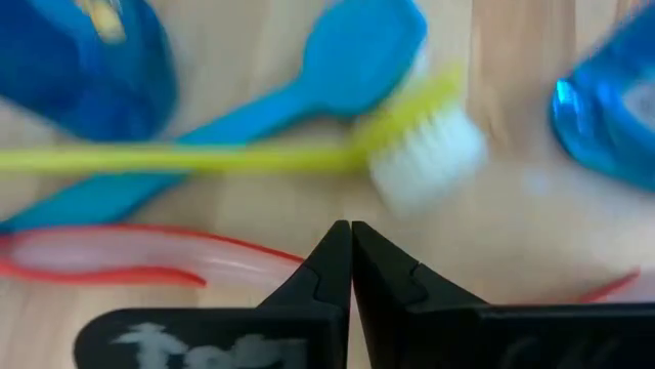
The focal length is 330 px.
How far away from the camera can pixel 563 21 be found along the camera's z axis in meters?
0.137

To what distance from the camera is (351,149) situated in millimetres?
102

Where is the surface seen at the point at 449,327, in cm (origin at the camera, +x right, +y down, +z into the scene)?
(1.7, 1.9, 4.5)

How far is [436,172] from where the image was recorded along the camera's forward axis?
0.095m

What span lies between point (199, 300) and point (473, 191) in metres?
0.105

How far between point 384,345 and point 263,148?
0.262 ft

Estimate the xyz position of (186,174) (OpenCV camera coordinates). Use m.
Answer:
(-0.052, -0.004, 0.123)

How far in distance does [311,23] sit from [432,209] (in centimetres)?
9.2

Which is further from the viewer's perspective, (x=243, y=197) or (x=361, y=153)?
(x=243, y=197)

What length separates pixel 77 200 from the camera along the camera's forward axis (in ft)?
0.382

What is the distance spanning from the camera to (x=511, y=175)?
122 mm

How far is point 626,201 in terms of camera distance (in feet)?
0.386

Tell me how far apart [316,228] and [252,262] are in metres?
0.025

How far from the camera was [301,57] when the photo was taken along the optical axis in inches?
5.42

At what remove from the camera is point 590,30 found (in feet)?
0.444

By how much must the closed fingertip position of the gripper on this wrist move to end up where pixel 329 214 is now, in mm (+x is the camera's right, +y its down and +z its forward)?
(-10, -8, 12)

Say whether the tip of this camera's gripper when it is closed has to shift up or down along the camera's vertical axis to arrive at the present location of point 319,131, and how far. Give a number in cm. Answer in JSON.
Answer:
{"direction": "up", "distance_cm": 3.9}

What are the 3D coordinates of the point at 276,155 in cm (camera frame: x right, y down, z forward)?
(-1.6, -1.0, 10.8)

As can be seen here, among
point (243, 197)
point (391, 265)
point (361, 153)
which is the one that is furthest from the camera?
point (243, 197)

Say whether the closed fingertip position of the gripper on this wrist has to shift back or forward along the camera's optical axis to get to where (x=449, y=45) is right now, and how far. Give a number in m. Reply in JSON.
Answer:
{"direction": "forward", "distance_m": 0.027}

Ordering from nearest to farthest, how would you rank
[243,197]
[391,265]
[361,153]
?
[391,265] → [361,153] → [243,197]

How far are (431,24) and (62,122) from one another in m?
0.142

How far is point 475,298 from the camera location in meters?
0.062

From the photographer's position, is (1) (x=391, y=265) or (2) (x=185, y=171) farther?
(2) (x=185, y=171)

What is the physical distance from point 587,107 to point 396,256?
94mm

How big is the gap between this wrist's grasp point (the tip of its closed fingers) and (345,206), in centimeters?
1.7
